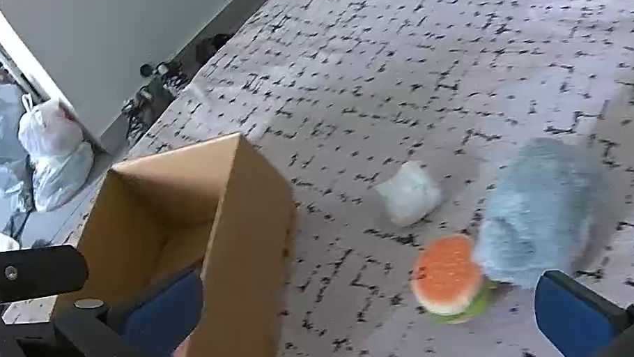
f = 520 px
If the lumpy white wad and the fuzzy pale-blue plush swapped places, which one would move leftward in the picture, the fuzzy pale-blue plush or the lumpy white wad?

the fuzzy pale-blue plush

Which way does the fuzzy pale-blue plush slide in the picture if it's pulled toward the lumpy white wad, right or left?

left

